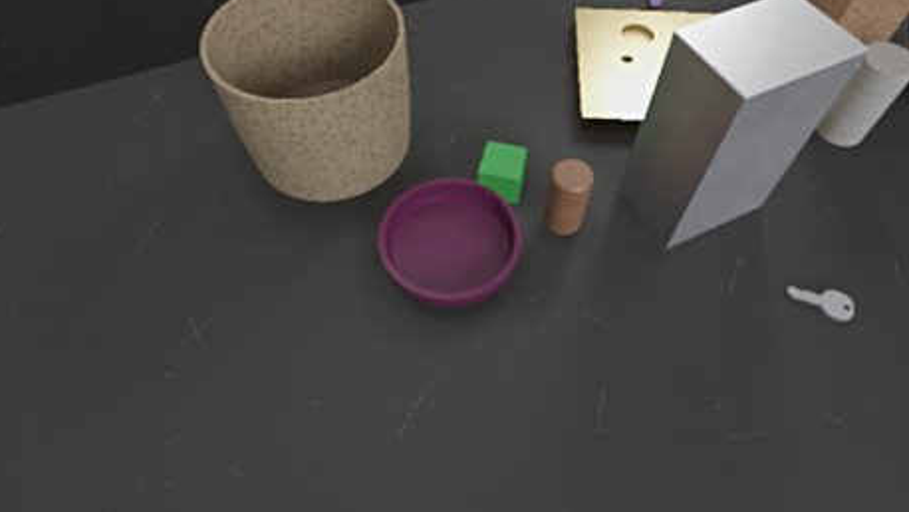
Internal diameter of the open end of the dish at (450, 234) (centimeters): 8 cm
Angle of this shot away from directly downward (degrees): 31 deg
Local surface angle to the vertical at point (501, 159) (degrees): 90 deg
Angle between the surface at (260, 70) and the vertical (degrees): 3 deg
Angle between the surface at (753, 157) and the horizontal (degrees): 90 deg
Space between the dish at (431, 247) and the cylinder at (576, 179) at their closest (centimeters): 2 cm
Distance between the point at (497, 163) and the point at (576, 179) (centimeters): 6 cm
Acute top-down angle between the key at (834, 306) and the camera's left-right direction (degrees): 22 deg
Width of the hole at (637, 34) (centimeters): 3 cm
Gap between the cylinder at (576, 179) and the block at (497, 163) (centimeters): 2 cm
